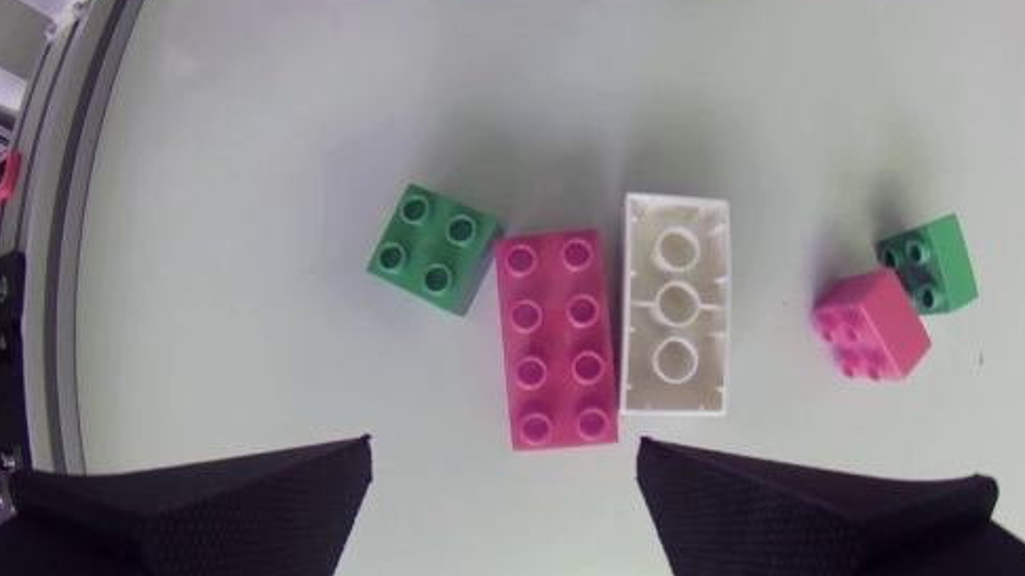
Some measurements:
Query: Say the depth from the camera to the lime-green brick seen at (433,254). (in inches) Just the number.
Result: 5.6
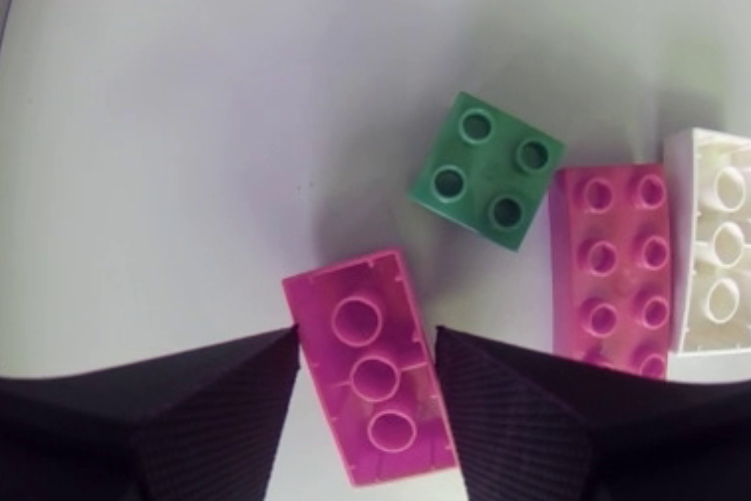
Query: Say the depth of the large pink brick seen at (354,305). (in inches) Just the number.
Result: 5.4
